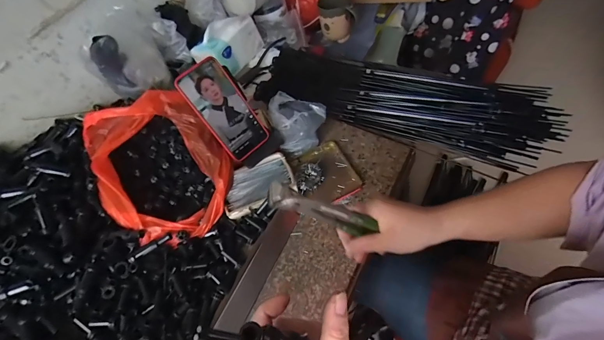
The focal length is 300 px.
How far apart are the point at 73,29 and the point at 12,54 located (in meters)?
0.12

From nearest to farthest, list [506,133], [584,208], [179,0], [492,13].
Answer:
[584,208] → [506,133] → [179,0] → [492,13]

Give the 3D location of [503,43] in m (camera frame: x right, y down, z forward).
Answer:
(0.776, -0.488, 1.159)

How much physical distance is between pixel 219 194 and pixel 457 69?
1189 mm

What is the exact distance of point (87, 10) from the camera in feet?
2.02

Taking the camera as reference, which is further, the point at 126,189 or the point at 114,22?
the point at 114,22

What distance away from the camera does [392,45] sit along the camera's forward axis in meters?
1.03

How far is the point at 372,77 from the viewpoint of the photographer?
1.980ft

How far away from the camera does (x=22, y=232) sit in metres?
0.48

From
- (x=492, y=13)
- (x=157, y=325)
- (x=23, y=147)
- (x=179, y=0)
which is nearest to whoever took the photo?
(x=157, y=325)

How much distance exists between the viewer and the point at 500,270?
0.55 m

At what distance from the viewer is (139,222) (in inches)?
18.72

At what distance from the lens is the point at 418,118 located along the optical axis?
0.53 meters

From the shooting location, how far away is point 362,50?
0.83 meters

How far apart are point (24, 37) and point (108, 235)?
0.41m

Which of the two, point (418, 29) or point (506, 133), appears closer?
point (506, 133)

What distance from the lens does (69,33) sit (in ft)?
1.98

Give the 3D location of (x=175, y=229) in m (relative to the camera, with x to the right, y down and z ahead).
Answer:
(-0.202, 0.095, 0.479)

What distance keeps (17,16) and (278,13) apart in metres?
0.52

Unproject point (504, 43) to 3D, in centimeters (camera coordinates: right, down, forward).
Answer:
(78.1, -48.9, 116.4)

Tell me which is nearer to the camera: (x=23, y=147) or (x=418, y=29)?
(x=23, y=147)

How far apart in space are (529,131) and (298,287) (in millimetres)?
429

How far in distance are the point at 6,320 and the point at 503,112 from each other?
32.04 inches
